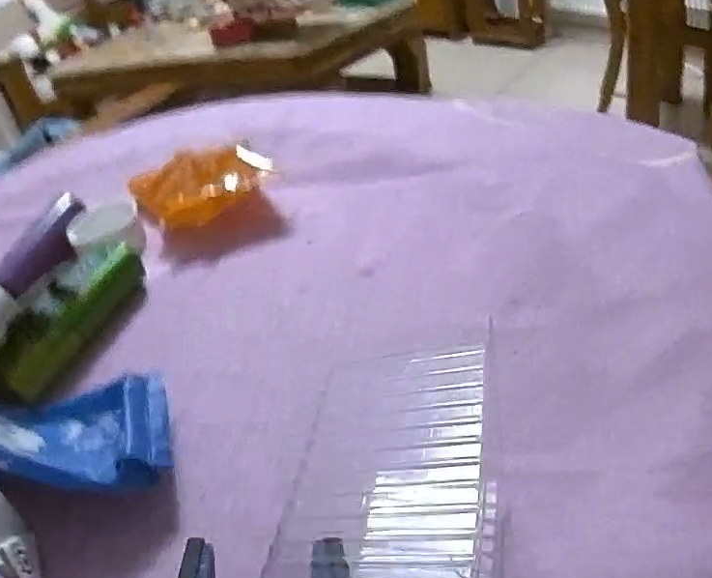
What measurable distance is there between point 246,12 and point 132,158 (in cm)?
174.3

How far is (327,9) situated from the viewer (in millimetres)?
1884

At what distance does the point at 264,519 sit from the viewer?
0.15 metres

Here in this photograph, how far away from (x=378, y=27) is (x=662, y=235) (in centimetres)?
184.1

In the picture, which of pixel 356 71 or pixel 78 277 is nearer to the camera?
pixel 78 277

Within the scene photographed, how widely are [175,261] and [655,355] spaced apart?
205 mm

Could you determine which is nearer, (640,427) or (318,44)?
(640,427)

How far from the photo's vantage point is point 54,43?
2.77m

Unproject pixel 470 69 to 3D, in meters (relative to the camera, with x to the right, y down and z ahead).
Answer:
(0.548, -1.023, 2.604)

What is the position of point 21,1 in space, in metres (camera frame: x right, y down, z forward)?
(-1.851, -1.853, 2.900)

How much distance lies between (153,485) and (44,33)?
351.3 centimetres

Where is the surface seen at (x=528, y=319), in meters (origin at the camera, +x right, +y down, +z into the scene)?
(0.061, 0.009, 0.205)

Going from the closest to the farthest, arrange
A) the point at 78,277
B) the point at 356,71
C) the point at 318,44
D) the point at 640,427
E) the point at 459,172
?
the point at 640,427, the point at 78,277, the point at 459,172, the point at 318,44, the point at 356,71

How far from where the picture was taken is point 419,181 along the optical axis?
0.959 feet

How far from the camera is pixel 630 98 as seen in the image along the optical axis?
172.7cm

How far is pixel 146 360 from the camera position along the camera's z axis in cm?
21.8

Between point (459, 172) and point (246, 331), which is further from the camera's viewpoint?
point (459, 172)

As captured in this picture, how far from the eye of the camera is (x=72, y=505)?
163 millimetres

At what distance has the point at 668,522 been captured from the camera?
137 millimetres

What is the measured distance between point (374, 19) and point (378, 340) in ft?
6.13

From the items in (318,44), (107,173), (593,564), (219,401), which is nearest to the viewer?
(593,564)

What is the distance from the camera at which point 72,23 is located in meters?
2.92

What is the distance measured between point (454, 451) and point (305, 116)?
0.958 ft
